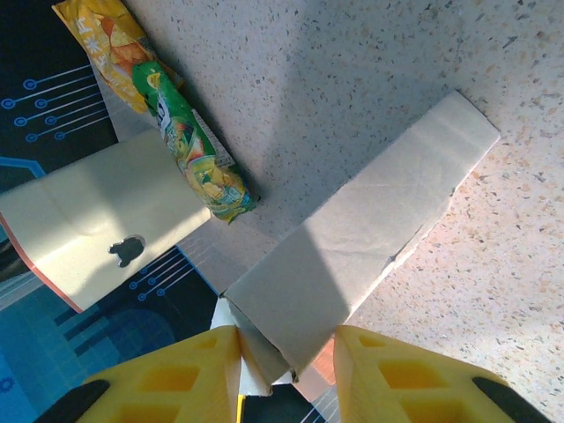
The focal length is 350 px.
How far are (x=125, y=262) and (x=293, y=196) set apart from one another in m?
0.243

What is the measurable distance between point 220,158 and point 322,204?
220 millimetres

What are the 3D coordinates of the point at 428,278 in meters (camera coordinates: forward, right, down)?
(0.225, 0.095, 0.041)

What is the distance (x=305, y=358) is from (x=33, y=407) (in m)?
0.841

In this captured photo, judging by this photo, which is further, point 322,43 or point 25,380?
point 25,380

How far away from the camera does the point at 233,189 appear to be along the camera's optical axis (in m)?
0.308

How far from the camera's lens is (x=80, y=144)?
0.644 m

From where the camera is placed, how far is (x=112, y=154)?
0.416 m

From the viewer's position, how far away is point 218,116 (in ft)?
1.032

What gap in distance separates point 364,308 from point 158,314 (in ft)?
2.050

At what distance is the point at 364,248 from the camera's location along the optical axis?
10.5cm

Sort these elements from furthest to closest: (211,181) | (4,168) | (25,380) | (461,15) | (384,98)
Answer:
1. (25,380)
2. (4,168)
3. (211,181)
4. (384,98)
5. (461,15)

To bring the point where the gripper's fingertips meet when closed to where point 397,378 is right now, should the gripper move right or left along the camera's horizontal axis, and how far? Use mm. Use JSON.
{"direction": "right", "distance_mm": 22}

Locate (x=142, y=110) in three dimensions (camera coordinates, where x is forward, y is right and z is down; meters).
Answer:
(0.421, -0.173, -0.128)

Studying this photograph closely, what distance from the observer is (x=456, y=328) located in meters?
0.231

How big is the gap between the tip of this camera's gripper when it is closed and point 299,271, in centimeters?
1.9

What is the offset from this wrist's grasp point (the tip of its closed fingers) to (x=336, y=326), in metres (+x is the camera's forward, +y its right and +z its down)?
(0.000, 0.013, -0.004)

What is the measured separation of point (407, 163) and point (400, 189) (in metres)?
0.011

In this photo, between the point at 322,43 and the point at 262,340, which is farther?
the point at 322,43

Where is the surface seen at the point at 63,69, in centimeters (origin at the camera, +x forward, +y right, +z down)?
(52.4, -33.8, -22.4)

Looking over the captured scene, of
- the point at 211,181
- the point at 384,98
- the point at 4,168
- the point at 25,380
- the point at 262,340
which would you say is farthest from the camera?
the point at 25,380

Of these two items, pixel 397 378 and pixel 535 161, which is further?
pixel 535 161

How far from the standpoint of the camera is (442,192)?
0.402 ft

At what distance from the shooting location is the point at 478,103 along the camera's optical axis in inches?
5.59

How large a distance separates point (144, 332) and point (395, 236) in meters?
0.793

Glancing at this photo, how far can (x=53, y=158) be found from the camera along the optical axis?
0.625 meters

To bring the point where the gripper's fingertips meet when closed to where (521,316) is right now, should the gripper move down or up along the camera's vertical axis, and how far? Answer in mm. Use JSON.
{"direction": "down", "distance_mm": 21}
